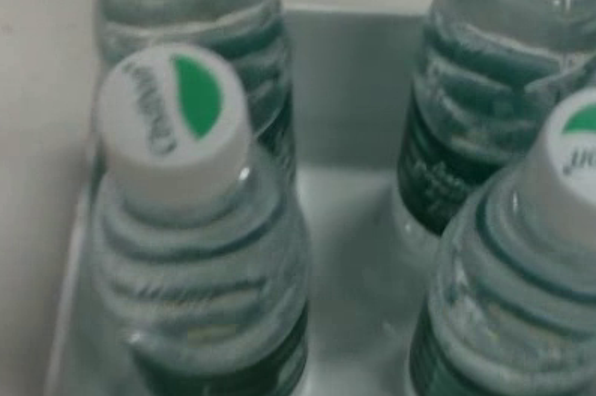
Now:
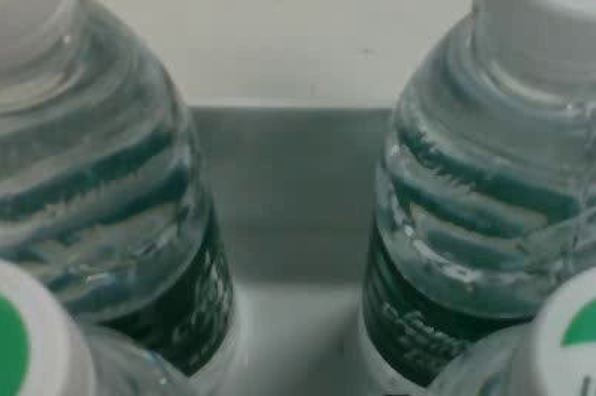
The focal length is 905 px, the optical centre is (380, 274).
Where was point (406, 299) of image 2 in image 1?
[434, 153]
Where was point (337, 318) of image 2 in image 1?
[374, 197]
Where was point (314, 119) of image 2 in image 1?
[367, 24]
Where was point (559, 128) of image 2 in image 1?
[549, 7]
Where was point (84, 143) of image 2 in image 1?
[220, 9]
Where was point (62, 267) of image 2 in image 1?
hidden
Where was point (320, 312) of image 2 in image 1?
[362, 192]
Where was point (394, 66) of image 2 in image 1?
out of view
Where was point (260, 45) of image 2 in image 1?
out of view
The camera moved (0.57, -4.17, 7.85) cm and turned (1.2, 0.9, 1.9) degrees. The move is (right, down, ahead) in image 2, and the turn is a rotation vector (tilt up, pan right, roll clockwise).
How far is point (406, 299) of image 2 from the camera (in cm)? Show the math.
Match in image 1: (434, 153)
Lens distortion: small
Corrected for the turn = (434, 153) rotated by (-1.2, -0.9, -1.9) degrees = (416, 171)
Parallax in y = 171 - 299 = -128 px
Pixels from centre = 171 - 274 = -103 px
Depth = (focal length * move down - pixels from centre * move ahead) / parallax = (905 * (-4.17) - (-103) * 7.85) / (-128) = (-3773.85 - (-808.55)) / (-128) = -2965.3 / (-128) = 23.2 cm
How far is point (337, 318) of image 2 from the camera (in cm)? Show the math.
Match in image 1: (374, 197)
Lens distortion: small
Corrected for the turn = (374, 197) rotated by (-1.2, -0.9, -1.9) degrees = (358, 217)
Parallax in y = 217 - 318 = -101 px
Pixels from centre = 217 - 274 = -57 px
Depth = (focal length * move down - pixels from centre * move ahead) / parallax = (905 * (-4.17) - (-57) * 7.85) / (-101) = (-3773.85 - (-447.45)) / (-101) = -3326.4 / (-101) = 32.9 cm
